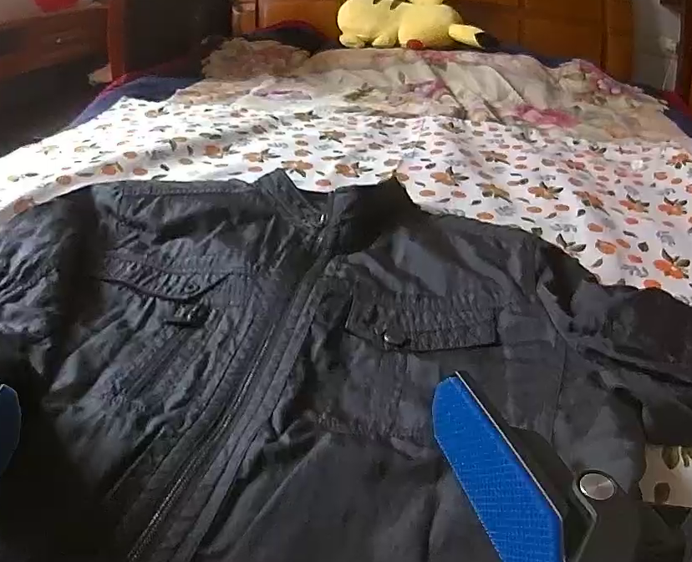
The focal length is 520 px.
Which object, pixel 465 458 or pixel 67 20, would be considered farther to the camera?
pixel 67 20

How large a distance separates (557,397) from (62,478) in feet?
0.95

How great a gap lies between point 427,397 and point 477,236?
0.22m

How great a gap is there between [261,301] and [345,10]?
1412 mm

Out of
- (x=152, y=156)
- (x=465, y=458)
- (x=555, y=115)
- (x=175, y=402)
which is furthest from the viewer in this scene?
(x=555, y=115)

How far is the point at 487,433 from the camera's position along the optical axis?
0.10 meters

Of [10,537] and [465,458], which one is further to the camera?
[10,537]

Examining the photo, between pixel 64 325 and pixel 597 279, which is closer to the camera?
pixel 64 325

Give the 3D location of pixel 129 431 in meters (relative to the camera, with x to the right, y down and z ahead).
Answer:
(-0.120, 0.089, 0.267)

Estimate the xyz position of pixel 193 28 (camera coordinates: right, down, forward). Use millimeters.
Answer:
(-460, -806, 1442)

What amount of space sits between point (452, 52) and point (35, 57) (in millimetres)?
1323

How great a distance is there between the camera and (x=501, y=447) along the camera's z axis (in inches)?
3.64

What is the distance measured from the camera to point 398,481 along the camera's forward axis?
0.25 metres

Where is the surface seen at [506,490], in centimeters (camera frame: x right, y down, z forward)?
(3.2, 3.9, 8.8)

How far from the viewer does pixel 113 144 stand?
81.7 centimetres

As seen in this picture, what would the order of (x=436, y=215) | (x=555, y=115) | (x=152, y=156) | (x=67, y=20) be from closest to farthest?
(x=436, y=215), (x=152, y=156), (x=555, y=115), (x=67, y=20)

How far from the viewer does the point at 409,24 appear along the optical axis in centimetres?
144.9

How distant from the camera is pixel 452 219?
0.52 m

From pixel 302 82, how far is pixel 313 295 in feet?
3.35

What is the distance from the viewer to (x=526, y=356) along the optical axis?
1.116ft

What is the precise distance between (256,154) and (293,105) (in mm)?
364

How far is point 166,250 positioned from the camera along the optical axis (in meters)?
0.46

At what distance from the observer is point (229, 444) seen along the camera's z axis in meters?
0.27
